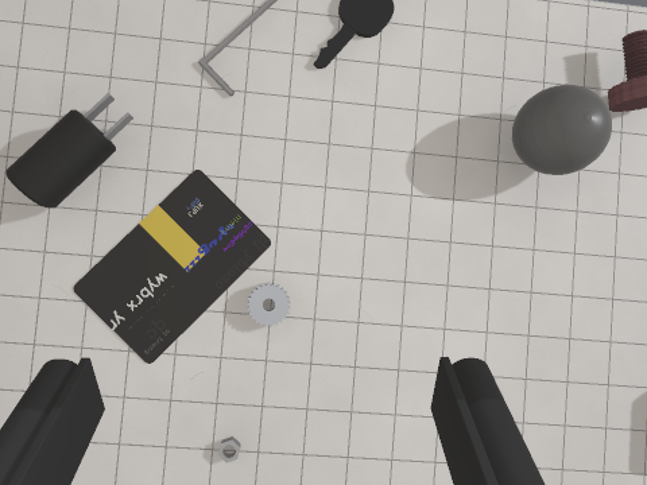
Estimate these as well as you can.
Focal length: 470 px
What's the range from the camera to the plug located at column 65, row 156, in cm? Answer in JSON.

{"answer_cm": 20.4}

Is the gap between the camera and the bolt located at column 640, row 78 smaller than 17 centimetres? Answer in JSON.

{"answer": false}

How much distance separates the camera from the ball located at column 561, row 130, in cm? Answer in JSON.

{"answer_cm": 21.4}

For this image, determine the depth of the nut located at column 227, row 456. Report lengths in cm. Answer in JSON.

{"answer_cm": 22.7}

What's the camera depth reading for the gear located at column 272, row 313, in cm? Answer in JSON.

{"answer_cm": 22.8}

How far off is the plug located at column 65, row 156 from the ball located at column 561, row 130, in cm? Answer in JSON.

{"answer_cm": 22.1}

